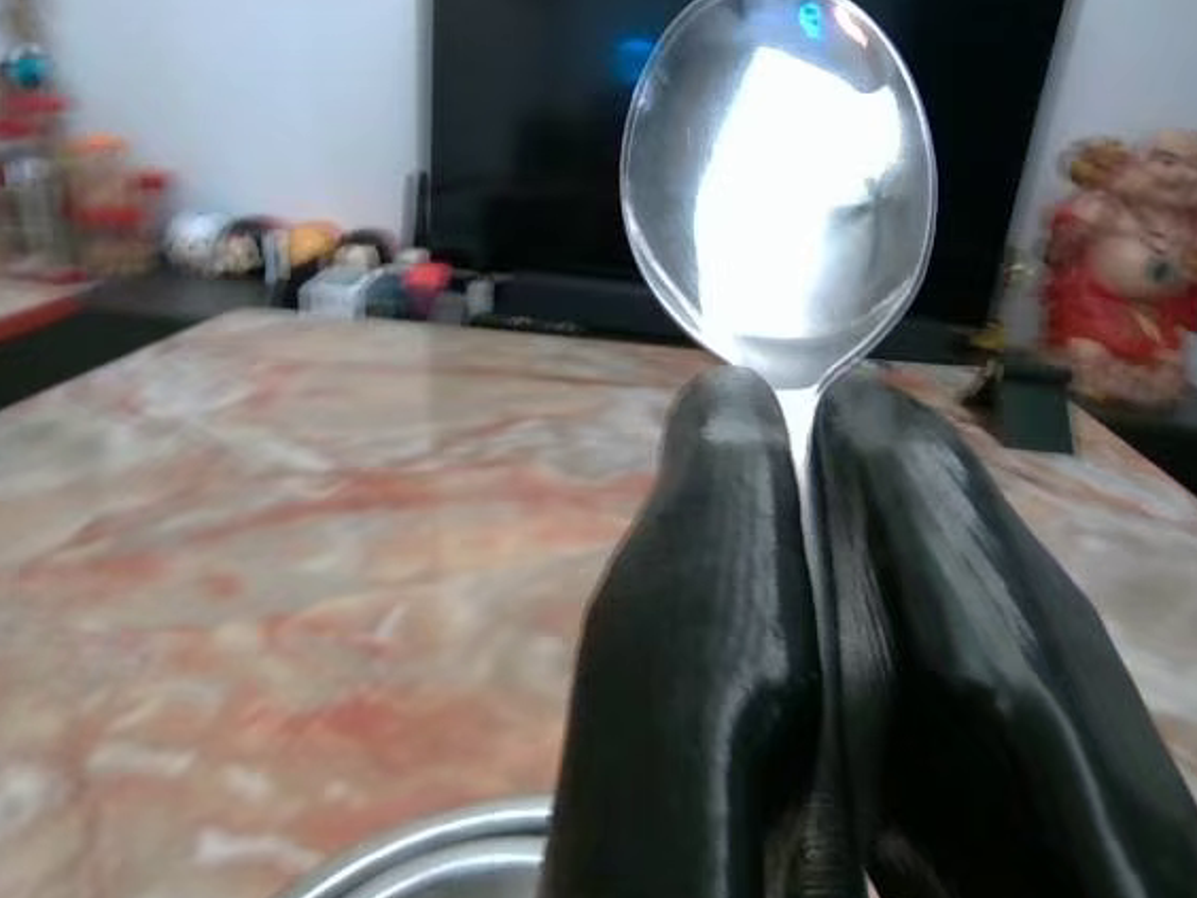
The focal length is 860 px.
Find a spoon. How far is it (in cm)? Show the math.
Pixel: (782, 166)
Edge pixels: (672, 313), (928, 138)
Span in pixels = √((928 − 672)² + (313 − 138)²) = 310 px
Actual span ≈ 4.2 cm
Distance = focal length × actual span ÷ span in pixels = 860 × 4.2 ÷ 310 = 11.7 cm
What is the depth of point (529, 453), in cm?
59.9
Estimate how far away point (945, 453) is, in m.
0.075
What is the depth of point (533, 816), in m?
0.248
